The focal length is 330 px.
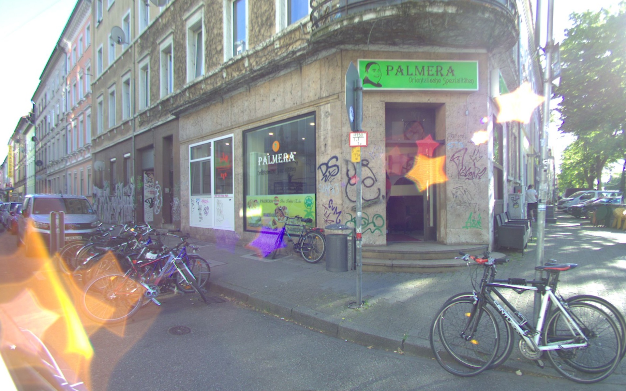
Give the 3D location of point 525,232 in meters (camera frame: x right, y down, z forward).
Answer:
(4.58, 0.77, 6.85)

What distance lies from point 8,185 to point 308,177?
96.8 meters

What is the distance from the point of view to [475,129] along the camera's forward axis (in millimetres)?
6782

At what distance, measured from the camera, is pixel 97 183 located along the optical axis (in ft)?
67.9

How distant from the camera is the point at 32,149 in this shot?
44.7 m

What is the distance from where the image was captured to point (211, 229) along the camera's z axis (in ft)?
33.9

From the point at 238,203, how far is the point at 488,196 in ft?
20.5

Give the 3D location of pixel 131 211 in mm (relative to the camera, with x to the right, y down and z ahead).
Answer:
(-8631, 836, 15926)

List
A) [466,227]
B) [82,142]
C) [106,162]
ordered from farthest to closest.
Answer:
[82,142], [106,162], [466,227]

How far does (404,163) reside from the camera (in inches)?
421

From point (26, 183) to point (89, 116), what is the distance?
1564 inches

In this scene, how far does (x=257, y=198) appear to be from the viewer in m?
8.71

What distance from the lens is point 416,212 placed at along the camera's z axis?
1026cm

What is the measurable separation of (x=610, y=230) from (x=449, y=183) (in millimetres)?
10945

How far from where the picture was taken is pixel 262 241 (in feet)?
27.7

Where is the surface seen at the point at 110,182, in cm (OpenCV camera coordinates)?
(-1138, -66, 1871)

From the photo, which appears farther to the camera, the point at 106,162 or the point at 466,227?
the point at 106,162

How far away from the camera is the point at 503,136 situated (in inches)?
346

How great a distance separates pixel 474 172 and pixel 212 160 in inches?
291

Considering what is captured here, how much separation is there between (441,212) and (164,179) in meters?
10.9

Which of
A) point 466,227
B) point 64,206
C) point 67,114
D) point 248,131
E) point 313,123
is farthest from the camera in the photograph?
point 67,114

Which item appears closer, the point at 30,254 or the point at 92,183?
the point at 30,254

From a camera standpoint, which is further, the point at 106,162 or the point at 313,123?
the point at 106,162
